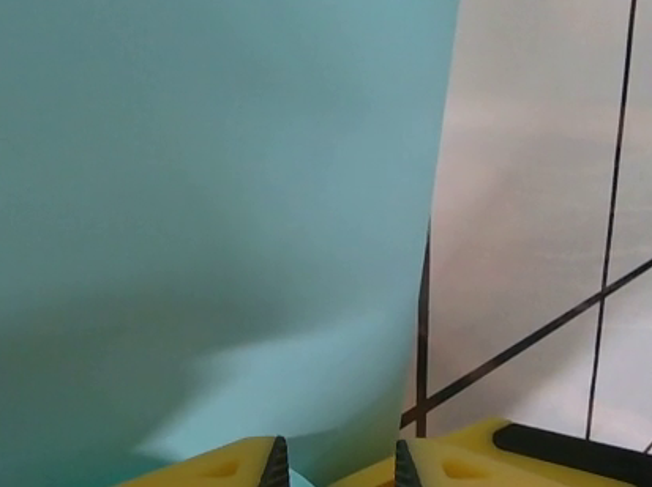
* **the sheet @ (147, 172) depth value:** 8.9 cm.
* **the point at (644, 479) depth from viewpoint:** 11.1 cm.
* **the point at (523, 130) rearward offset from the point at (294, 52):** 5.6 cm.
* **estimated depth of the point at (362, 74):** 11.3 cm.
* **point-to-point distance the sheet @ (147, 172)–the point at (362, 74):** 4.5 cm.
* **depth reading for the point at (250, 73):** 9.7 cm.
